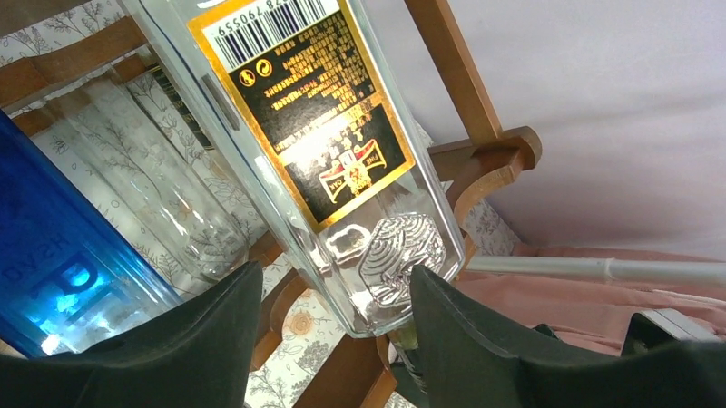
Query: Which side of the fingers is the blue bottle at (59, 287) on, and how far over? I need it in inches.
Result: 4.9 left
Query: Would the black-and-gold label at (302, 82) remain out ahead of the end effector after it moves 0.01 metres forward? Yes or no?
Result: yes
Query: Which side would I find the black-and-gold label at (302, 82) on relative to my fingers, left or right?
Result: left
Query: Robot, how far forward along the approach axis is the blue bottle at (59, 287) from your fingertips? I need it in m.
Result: 0.006
